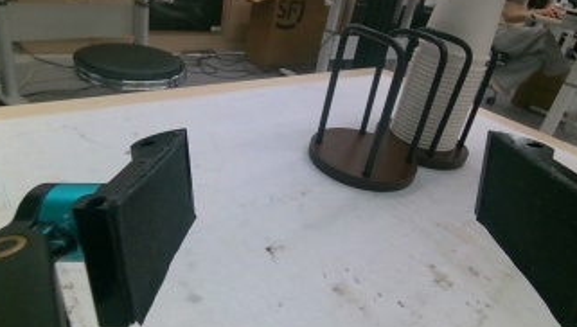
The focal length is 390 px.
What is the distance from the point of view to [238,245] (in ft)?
0.840

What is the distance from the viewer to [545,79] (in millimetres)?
3082

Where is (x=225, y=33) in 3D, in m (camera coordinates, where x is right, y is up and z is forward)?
(-0.470, 0.978, 2.905)

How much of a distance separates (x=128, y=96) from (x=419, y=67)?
0.313m

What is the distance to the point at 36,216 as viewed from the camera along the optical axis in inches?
2.98

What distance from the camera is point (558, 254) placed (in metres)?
0.077

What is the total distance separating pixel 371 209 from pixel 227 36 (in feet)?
9.314

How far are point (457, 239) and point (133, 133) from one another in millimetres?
292

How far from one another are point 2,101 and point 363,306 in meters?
1.812

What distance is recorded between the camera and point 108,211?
6.7cm

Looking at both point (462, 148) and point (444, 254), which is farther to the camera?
point (462, 148)

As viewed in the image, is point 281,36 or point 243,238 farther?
point 281,36

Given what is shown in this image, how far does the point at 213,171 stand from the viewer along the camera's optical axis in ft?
1.074

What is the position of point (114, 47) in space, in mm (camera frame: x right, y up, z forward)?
(-553, 369, 1239)

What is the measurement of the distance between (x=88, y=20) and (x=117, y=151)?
1.691m

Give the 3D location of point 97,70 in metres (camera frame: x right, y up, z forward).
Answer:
(-0.524, 0.256, 1.078)

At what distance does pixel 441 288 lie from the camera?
9.99 inches

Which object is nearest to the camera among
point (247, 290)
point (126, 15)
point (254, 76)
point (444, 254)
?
point (247, 290)

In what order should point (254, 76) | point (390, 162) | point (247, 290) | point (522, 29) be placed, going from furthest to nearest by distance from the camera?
point (522, 29)
point (254, 76)
point (390, 162)
point (247, 290)

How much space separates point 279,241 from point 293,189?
68mm

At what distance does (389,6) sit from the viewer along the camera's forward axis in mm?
1426

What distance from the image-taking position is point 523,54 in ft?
9.727

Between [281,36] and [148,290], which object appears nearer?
[148,290]
